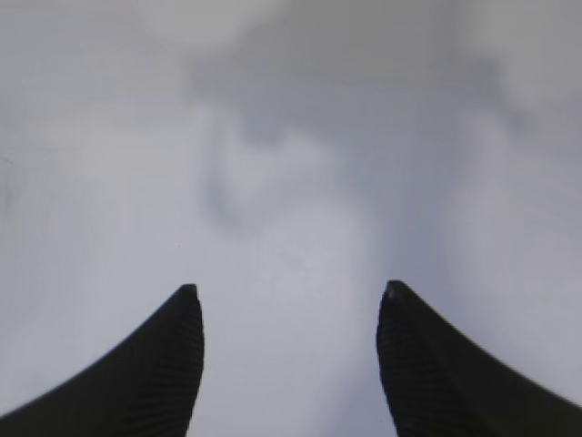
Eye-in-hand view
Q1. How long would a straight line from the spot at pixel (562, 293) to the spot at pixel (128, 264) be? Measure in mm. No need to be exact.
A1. 252 millimeters.

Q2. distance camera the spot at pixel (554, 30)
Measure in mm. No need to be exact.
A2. 232 millimeters.

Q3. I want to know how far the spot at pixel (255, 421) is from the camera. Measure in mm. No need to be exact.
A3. 280 millimeters.

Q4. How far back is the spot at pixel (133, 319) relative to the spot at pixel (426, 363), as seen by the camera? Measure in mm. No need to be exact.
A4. 189 millimeters.

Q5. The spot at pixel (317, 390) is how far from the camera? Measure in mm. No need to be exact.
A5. 274 millimeters.

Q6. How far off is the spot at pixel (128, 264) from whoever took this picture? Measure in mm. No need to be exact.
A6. 268 millimeters.

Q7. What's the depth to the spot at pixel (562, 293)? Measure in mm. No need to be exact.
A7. 255 millimeters.

